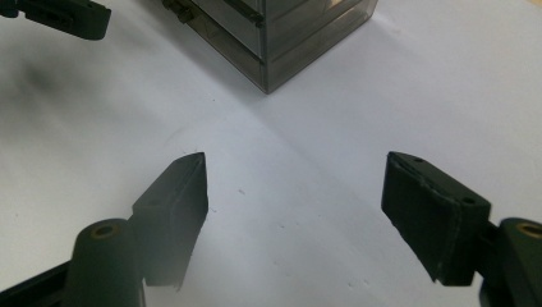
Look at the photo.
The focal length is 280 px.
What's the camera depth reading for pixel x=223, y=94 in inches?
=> It's roughly 9.0in from the lens.
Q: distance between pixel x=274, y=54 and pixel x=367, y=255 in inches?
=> Estimated: 5.7in.
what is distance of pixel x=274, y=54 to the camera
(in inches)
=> It's roughly 7.5in from the lens.
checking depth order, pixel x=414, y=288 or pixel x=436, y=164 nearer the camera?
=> The nearer one is pixel x=414, y=288.
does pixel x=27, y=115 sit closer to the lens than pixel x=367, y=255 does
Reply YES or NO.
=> NO
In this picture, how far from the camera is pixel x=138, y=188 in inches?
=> Roughly 7.7in from the viewpoint.
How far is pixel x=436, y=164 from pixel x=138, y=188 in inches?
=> approx 8.4in
